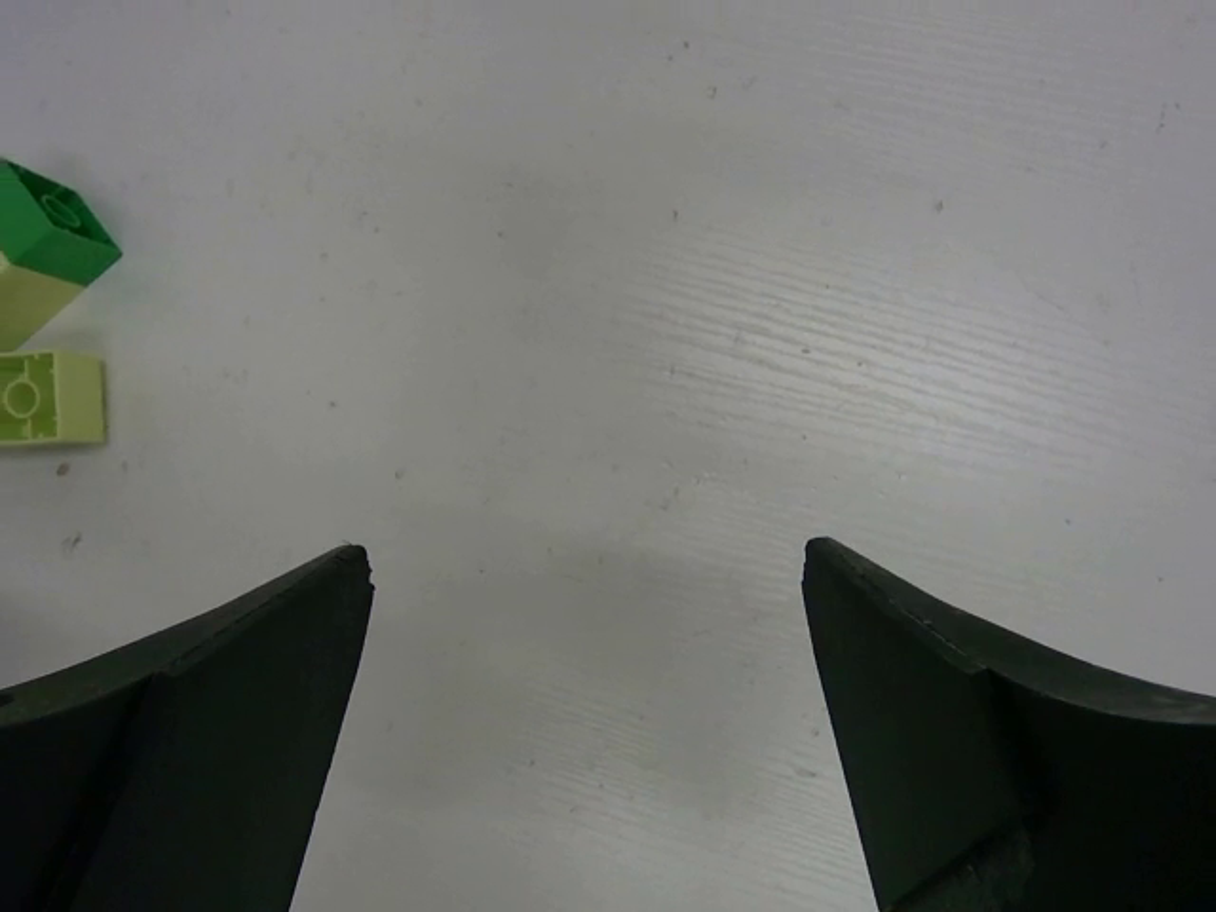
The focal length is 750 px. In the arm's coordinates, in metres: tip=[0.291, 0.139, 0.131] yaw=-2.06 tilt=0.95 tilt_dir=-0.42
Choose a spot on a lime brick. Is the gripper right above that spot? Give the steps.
Lime brick: at (48, 399)
Where the gripper would land: (627, 540)
Gap right in the picture ≈ -0.195 m
Gap up in the picture ≈ 0.050 m
Picture right, in the arm's axes = (cos(yaw), sin(yaw)) = (cos(-2.06), sin(-2.06)) = (-0.470, -0.883)
Picture up, in the arm's axes = (-sin(yaw), cos(yaw)) = (0.883, -0.470)
Move = gap right × picture right + gap up × picture up = -0.195 × (-0.470, -0.883) + 0.050 × (0.883, -0.470) = (0.136, 0.149) m
New position = tip + move = (0.291, 0.139) + (0.136, 0.149) = (0.427, 0.288) m
Length of the move = √(0.136² + 0.149²) = 0.202 m
Lined up (within 0.02 m)? 0.202 ≥ 0.02, so no
